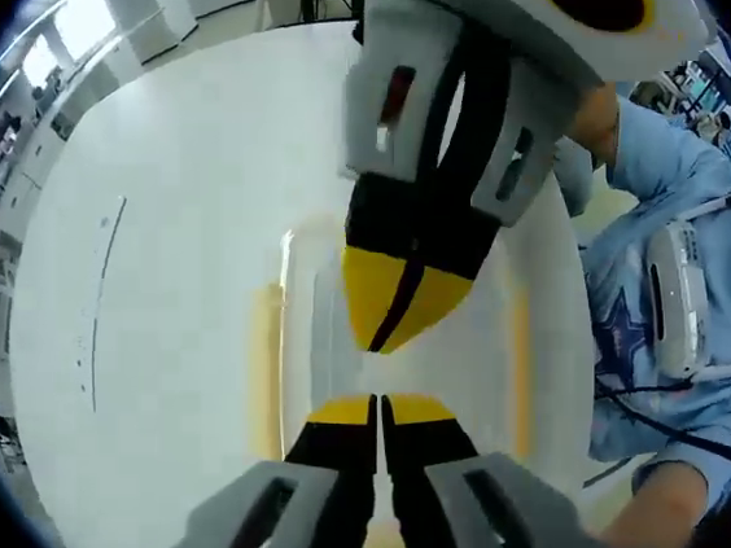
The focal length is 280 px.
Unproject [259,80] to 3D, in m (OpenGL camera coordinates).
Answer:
(-0.165, 0.294, -0.319)

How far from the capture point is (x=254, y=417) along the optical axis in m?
0.193

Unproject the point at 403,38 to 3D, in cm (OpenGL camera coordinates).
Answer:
(1.1, 7.0, -5.8)

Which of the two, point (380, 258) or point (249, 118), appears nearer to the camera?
point (380, 258)

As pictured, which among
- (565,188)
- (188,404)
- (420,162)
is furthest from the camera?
(565,188)

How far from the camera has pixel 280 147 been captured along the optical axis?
272 mm

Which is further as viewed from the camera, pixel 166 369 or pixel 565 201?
pixel 565 201

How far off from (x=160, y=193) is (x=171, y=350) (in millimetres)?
196

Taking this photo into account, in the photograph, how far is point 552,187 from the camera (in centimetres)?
25.4

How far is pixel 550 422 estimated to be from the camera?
0.182 m

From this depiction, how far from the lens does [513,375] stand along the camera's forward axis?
0.199 meters

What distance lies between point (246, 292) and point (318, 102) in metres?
0.245

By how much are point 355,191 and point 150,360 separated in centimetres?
27.5

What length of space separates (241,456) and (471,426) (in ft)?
0.647

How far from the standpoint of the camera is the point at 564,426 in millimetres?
179

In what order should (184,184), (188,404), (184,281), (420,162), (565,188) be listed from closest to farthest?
(420,162)
(188,404)
(184,281)
(184,184)
(565,188)

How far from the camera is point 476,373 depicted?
201 millimetres

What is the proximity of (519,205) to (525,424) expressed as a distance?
0.206 meters

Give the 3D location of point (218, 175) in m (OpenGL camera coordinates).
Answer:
(-0.168, 0.110, -0.264)

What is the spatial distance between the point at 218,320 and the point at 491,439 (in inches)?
10.23

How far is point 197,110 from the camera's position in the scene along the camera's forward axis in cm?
30.8

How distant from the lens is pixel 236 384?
201 mm
